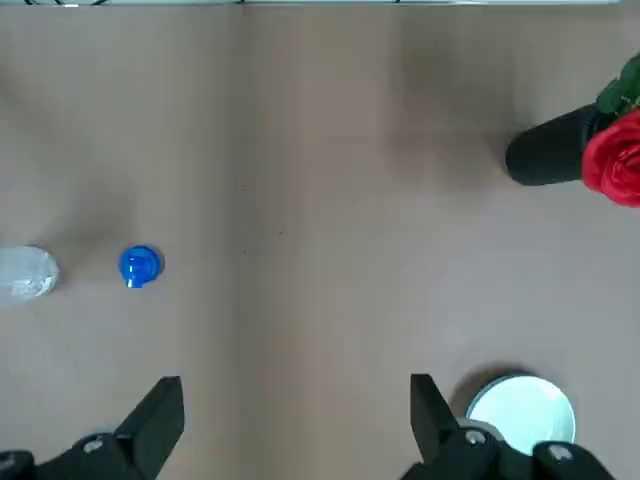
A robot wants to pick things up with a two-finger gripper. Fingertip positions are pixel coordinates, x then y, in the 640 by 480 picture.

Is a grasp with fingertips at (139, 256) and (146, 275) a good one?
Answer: No

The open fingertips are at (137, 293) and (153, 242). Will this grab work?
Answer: Yes

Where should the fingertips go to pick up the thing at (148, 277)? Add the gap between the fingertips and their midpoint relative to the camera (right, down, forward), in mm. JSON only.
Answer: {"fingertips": [[135, 240], [149, 290]], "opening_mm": 86, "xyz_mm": [-297, 40, 642]}

